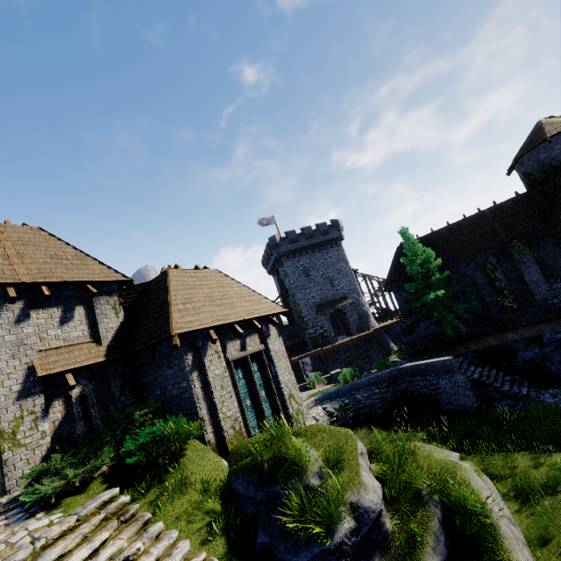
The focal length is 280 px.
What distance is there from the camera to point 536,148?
20875 millimetres

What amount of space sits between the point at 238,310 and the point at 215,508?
23.1ft

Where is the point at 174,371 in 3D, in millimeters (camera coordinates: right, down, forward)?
(-3724, 3199, 9891)

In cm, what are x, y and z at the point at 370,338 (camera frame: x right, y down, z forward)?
(1183, 768, 3694)

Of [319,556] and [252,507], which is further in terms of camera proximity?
[252,507]

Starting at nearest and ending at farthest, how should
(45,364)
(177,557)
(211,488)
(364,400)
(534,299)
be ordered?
(177,557)
(211,488)
(45,364)
(364,400)
(534,299)

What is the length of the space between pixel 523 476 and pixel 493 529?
5385mm

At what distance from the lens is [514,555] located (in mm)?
4977

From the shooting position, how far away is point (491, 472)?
9562 mm

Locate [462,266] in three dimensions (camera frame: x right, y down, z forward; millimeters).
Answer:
(14823, -1107, 22859)

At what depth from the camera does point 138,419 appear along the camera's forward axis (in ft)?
28.3

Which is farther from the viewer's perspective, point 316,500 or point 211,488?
point 211,488

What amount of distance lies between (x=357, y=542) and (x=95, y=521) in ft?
17.3

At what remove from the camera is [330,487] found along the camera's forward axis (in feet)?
17.9

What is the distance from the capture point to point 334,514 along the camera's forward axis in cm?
521

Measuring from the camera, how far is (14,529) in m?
5.85

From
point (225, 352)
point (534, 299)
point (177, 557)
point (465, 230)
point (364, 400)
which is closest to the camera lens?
point (177, 557)

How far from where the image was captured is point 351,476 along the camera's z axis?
5.98 m

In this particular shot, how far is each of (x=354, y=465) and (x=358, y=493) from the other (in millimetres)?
685

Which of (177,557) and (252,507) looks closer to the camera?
(177,557)

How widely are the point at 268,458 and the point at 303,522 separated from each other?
175 cm

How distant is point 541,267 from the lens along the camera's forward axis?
20.3 metres

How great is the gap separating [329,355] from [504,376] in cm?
2139
